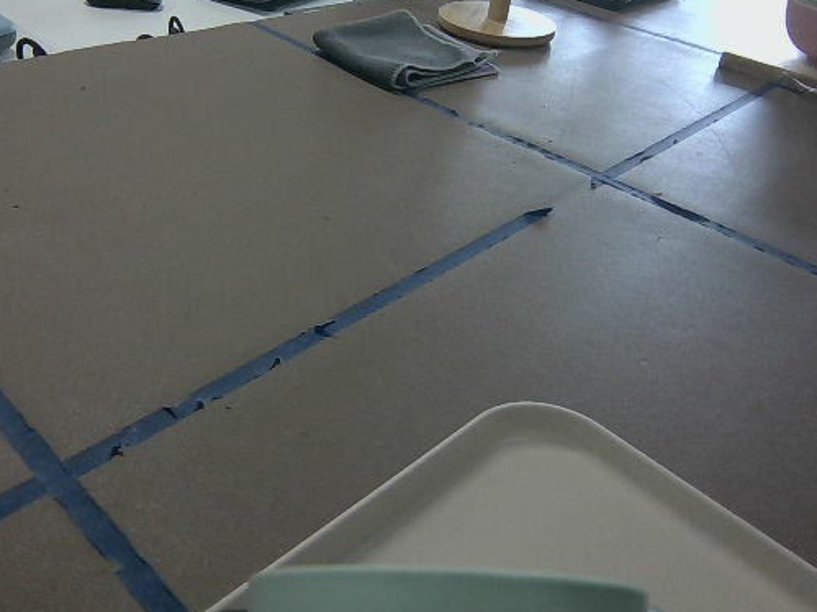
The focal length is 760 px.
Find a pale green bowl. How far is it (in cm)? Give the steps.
Position in the image: (346, 589)
Edge pixels: (249, 591), (640, 591)
Size in pixels = 640 - 249 = 391 px
Actual size ~ 6.7 cm
Depth = focal length * actual size / size in pixels = 760 * 6.7 / 391 = 13.0 cm
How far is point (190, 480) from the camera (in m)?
0.273
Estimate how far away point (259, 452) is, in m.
0.288
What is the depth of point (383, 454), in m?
0.293
